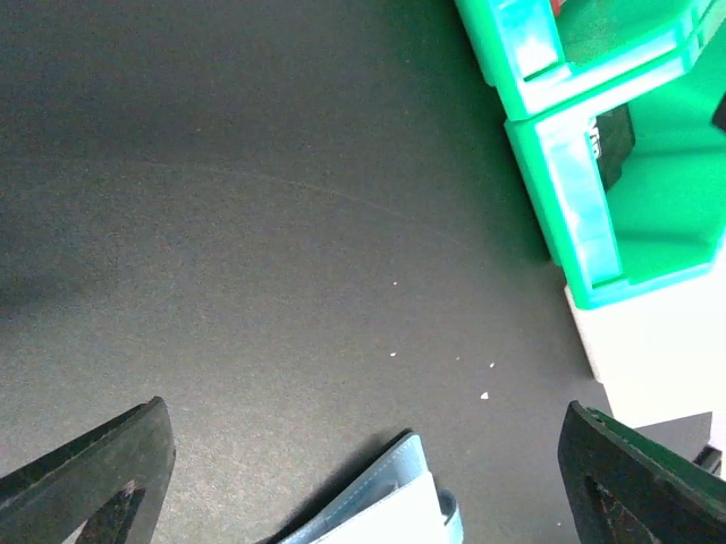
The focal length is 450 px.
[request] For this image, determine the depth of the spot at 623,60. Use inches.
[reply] 6.8
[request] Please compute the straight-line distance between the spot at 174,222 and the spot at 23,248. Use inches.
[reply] 1.5
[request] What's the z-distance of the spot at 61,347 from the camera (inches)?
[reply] 4.8
